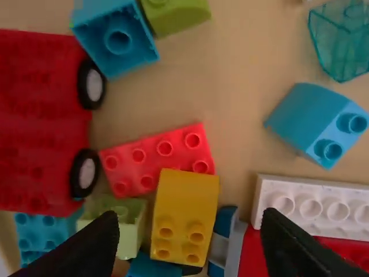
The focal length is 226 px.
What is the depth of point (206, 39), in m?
0.128
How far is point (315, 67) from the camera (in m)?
0.129
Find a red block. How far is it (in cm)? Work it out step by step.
Location: (158, 156)
Opposite edges: (107, 177), (209, 147)
Apparent span = sqrt((209 - 107)^2 + (177 - 147)^2) = 106 px
True span: about 6.2 cm
Distance from the camera = focal length * true span / apparent span = 226 * 6.2 / 106 = 13.2 cm
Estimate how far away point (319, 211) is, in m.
0.130
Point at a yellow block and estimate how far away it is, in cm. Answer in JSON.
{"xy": [186, 208], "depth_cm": 11.6}
